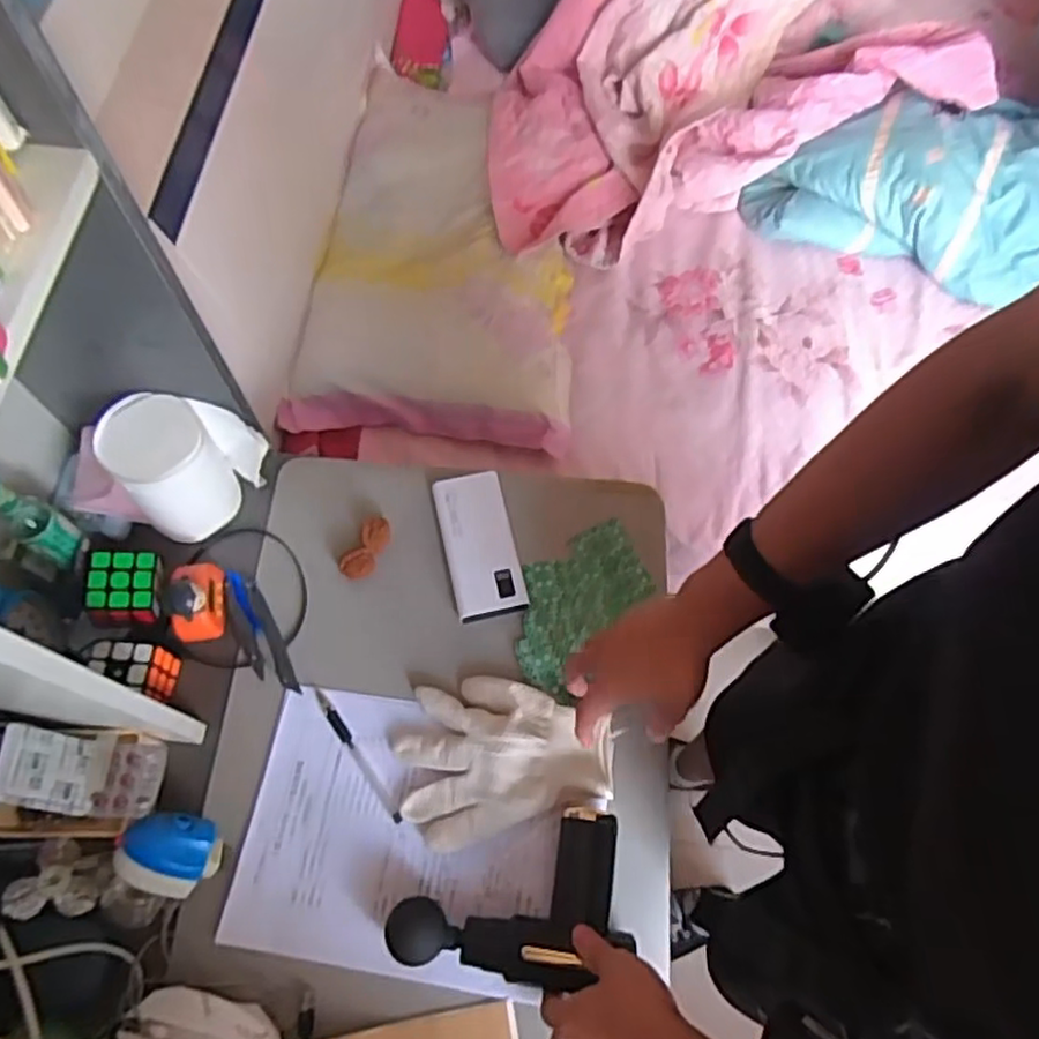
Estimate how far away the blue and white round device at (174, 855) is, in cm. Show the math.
Edges: (113, 855), (222, 855)
Real span across the line of sight ~ 8.8 cm
Apparent span = 222 - 113 = 109 px
Focal length ~ 780 px
Distance = focal length * real span / apparent span = 780 * 8.8 / 109 = 63.0 cm
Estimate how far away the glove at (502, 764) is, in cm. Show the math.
Edges: (392, 749), (611, 749)
Real span across the line of sight ~ 18.4 cm
Apparent span = 611 - 392 = 219 px
Distance = focal length * real span / apparent span = 780 * 18.4 / 219 = 65.5 cm
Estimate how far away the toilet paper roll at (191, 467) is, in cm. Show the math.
Edges: (107, 409), (238, 514)
Real span across the line of sight ~ 15.8 cm
Apparent span = sqrt((238 - 107)**2 + (514 - 409)**2) = 168 px
Distance = focal length * real span / apparent span = 780 * 15.8 / 168 = 73.4 cm
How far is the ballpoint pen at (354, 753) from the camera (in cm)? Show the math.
Edges: (315, 687), (400, 824)
Real span across the line of sight ~ 14.2 cm
Apparent span = sqrt((400 - 315)**2 + (824 - 687)**2) = 161 px
Distance = focal length * real span / apparent span = 780 * 14.2 / 161 = 68.8 cm
